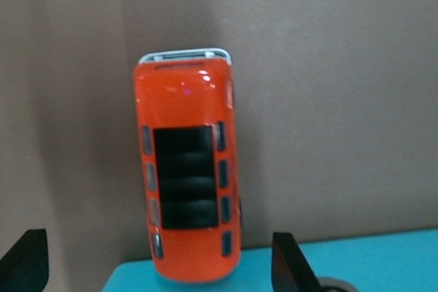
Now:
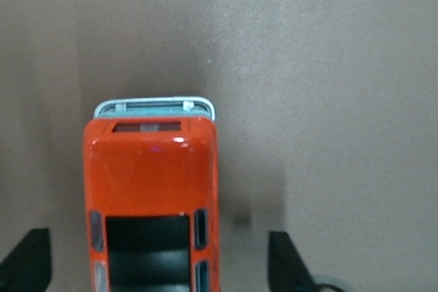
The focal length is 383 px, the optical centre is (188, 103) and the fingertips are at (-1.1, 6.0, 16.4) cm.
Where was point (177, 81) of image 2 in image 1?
[199, 37]
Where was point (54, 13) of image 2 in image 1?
out of view
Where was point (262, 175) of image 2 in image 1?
[270, 109]
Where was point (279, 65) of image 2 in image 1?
[280, 21]
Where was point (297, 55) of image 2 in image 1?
[294, 12]
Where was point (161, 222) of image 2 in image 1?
[191, 131]
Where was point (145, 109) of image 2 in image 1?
[177, 58]
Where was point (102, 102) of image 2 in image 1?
[143, 55]
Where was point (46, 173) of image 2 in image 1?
[103, 112]
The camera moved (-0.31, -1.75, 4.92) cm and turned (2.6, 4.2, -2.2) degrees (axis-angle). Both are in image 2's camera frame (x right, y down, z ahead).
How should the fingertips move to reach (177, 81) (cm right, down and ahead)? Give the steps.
Match in image 1: (199, 37)
Lens distortion: small
Without the rotation = (199, 37) rotated by (-2.6, -4.2, 2.2) degrees = (173, 55)
Shift in y = 55 - 81 = -26 px
Pixels from centre = 55 - 103 = -48 px
Depth = (focal length * move down - pixels from centre * move ahead) / shift = (383 * (-1.75) - (-48) * 4.92) / (-26) = (-670.25 - (-236.16)) / (-26) = -434.09 / (-26) = 16.7 cm
Right of the camera = (x - centre x) * depth / focal length = (177 - 188) * 16.7 / 383 = -0.5 cm
Down from the camera = (y - centre y) * depth / focal length = (81 - 103) * 16.7 / 383 = -1.0 cm
Offset = (right, down, depth) - fingertips = (-0.5, -1.0, 16.7) - (-1.1, 6.0, 16.4) = (0.6, -7.0, 0.3) cm
Between the fingers? no
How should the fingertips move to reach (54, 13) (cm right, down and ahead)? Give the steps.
Match in image 1: out of view, so can't triangulate
Depth by eye ~ 16.6 cm
Right of the camera = (x - centre x) * depth / focal length = (54 - 188) * 16.6 / 383 = -5.8 cm
Down from the camera = (y - centre y) * depth / focal length = (13 - 103) * 16.6 / 383 = -3.9 cm
Offset = (right, down, depth) - fingertips = (-5.8, -3.9, 16.6) - (-1.1, 6.0, 16.4) = (-4.7, -9.9, 0.2) cm
Between the fingers? no
